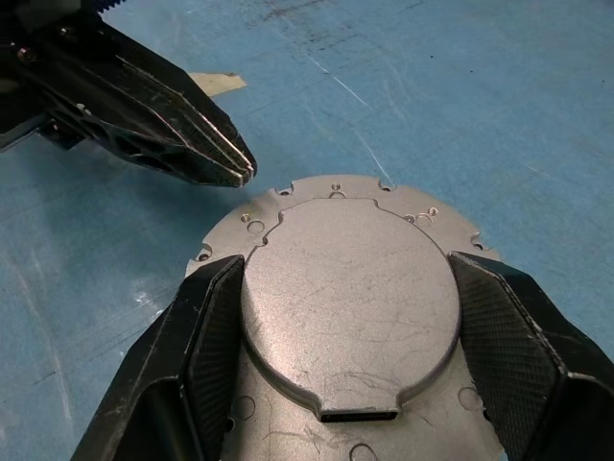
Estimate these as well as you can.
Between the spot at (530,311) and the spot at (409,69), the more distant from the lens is the spot at (409,69).
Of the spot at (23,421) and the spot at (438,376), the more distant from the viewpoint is the spot at (23,421).
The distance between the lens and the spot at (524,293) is 7.4 cm.
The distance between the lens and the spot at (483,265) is 8.8 cm.
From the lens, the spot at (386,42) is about 24.3 cm away.
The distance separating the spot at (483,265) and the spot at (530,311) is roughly 1.9 cm.
